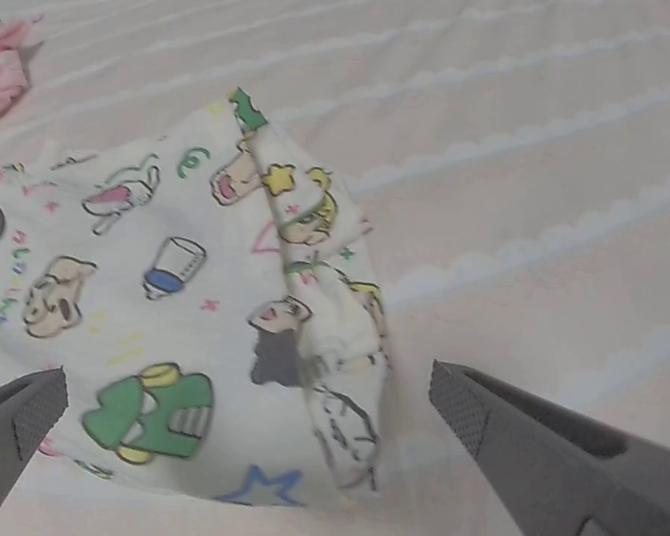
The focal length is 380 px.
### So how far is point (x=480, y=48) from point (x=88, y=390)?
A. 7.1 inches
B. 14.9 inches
B.

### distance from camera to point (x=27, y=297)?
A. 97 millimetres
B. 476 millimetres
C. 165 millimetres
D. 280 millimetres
C.

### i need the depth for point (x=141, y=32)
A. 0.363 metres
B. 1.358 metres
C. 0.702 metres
A.

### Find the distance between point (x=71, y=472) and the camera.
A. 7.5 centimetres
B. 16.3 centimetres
B.

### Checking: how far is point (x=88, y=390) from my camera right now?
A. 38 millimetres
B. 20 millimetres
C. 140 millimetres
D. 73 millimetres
C.

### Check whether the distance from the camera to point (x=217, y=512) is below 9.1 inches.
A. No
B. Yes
B.

